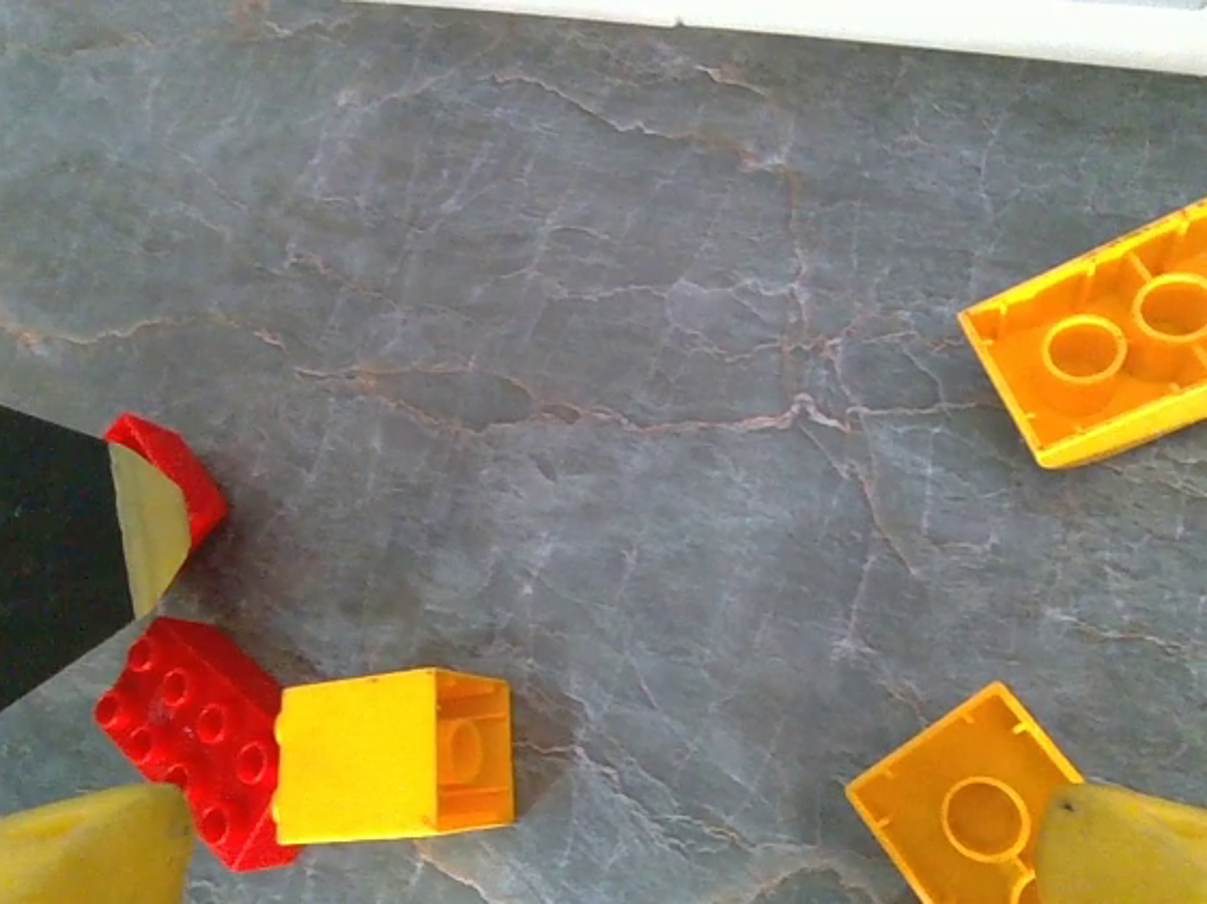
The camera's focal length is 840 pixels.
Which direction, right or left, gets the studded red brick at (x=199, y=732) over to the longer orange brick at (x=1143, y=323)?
Right
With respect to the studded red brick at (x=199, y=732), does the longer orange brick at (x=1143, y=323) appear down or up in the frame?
Up
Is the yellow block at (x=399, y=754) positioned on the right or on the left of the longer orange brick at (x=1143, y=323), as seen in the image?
Left
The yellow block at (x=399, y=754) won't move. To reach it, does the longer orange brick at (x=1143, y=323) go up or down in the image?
Down
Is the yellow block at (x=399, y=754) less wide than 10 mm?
No
